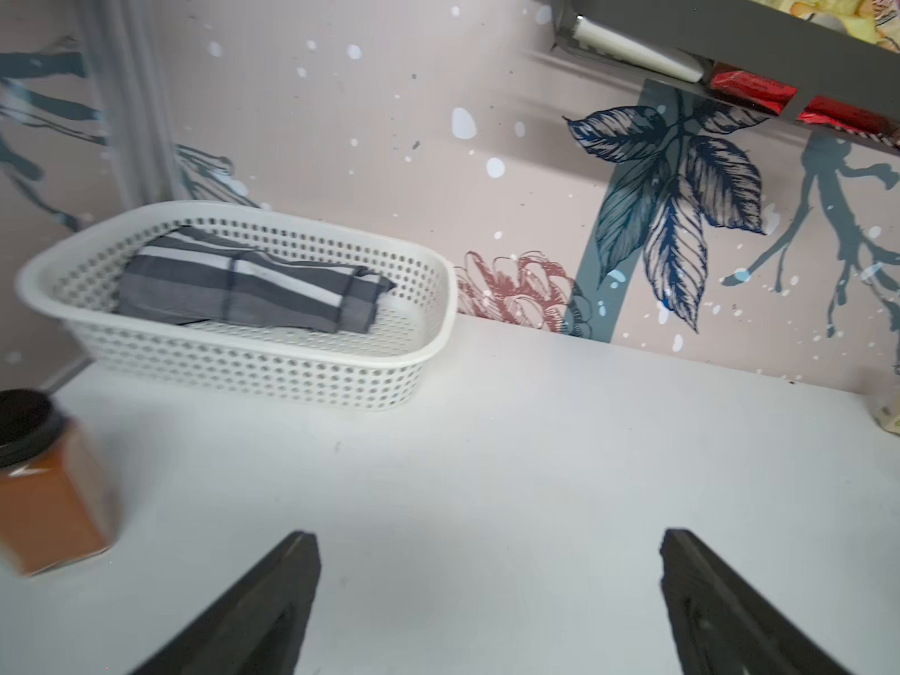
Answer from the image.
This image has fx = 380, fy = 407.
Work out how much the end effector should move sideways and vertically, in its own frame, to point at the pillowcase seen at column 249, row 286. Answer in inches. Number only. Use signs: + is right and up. (-10.0, -2.1)
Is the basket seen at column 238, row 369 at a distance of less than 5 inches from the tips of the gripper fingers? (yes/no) No.
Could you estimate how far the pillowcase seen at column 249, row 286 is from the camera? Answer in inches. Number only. 15.6
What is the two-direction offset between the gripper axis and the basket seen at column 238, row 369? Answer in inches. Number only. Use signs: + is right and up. (-8.7, -3.5)
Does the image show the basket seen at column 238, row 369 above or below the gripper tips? Above.
